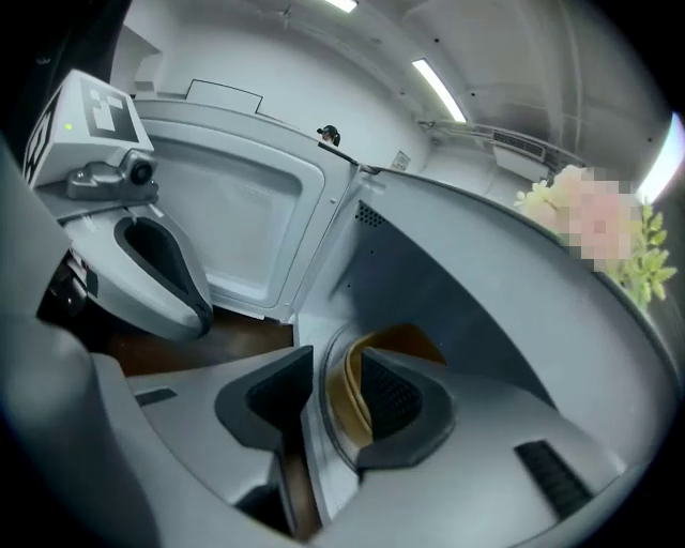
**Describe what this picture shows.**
A fisheye view shows a gripper with dark-padded jaws in front of a yellowish curved object, with grey and white panels around it and flowers at the right.

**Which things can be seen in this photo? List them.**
Gripper jaws, flowers, ceiling lights, a yellowish round object, grey and white panels

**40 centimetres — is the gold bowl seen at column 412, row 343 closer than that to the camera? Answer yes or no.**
yes

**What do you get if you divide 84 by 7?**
Dividing 84 by 7 gives 12.

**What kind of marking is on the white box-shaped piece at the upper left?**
A blocky black-and-white square marker

